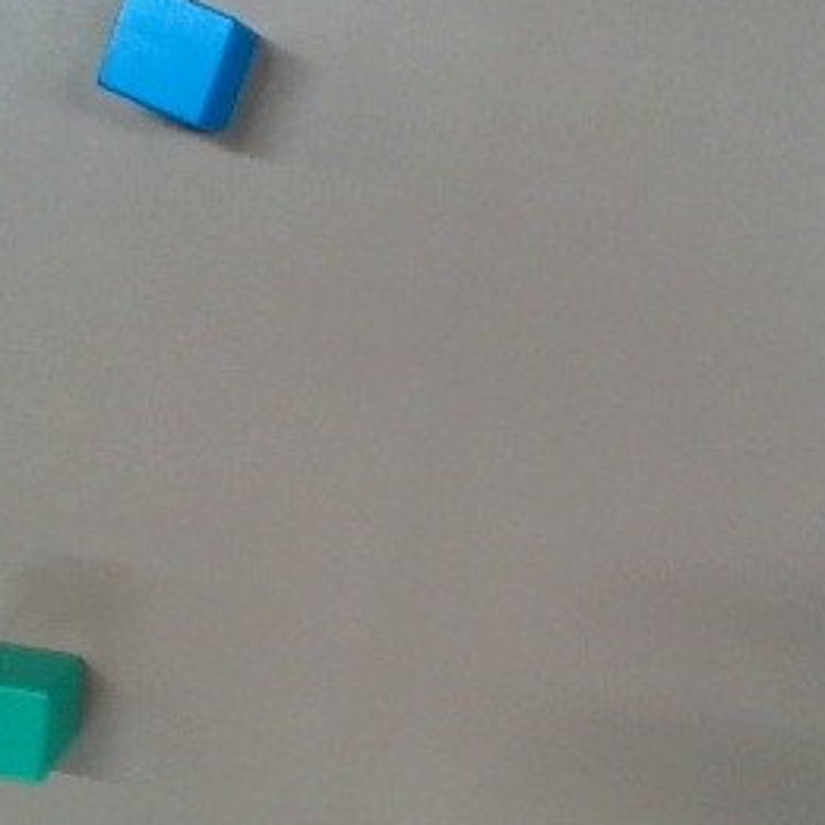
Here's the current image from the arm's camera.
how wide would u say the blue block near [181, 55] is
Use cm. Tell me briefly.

Best guess: 5.8 cm.

